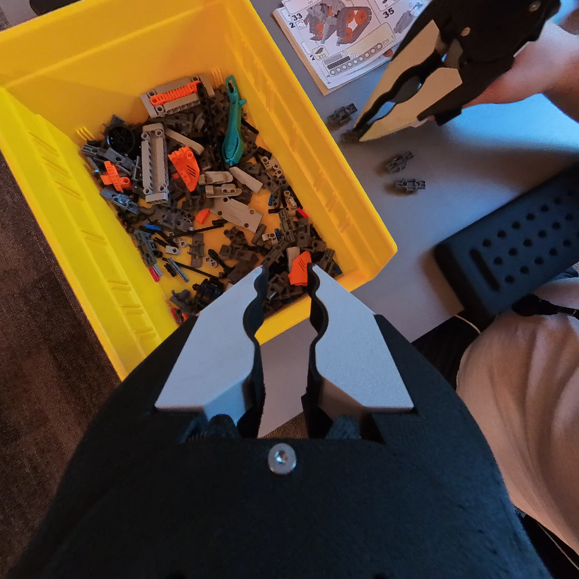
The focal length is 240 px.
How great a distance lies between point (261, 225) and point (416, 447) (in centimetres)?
25.6

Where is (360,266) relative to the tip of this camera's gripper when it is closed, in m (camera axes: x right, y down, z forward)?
(0.069, -0.008, 0.079)

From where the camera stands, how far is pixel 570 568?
350 mm

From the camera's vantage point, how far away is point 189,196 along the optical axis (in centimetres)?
26.5

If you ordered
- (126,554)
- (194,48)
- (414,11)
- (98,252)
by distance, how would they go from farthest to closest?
(414,11)
(194,48)
(98,252)
(126,554)

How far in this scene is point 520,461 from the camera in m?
0.287

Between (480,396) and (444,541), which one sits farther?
(480,396)

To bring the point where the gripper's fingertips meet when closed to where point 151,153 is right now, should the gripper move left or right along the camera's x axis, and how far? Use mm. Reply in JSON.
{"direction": "left", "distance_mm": 148}

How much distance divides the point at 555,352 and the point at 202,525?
15.87 inches

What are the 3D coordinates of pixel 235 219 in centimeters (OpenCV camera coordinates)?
(-5.9, -7.7, 26.8)

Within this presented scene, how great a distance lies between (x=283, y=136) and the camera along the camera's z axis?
0.238 metres

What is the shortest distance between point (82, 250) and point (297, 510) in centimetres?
22.5

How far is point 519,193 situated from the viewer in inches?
12.07

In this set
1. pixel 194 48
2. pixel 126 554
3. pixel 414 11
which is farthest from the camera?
pixel 414 11

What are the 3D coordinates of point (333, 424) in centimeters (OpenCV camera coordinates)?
(1.1, 3.3, 5.9)

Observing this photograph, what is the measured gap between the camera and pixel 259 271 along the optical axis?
0.125m

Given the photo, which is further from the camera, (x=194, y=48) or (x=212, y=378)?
(x=194, y=48)

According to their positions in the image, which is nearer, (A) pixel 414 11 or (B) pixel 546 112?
(A) pixel 414 11

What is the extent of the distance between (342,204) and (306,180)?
0.057 m

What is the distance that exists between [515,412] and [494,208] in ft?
0.824

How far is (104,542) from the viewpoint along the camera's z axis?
0.132ft

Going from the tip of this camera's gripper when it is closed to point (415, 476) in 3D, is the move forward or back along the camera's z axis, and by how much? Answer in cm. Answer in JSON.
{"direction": "back", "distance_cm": 10.5}

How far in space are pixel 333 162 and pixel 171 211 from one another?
18.1 cm

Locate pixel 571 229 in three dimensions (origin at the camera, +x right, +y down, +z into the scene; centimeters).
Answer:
(32.8, -7.0, 28.3)

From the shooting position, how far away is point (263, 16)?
1.001 ft

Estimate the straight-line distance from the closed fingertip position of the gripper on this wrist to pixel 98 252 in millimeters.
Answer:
166

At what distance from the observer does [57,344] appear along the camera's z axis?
2.969ft
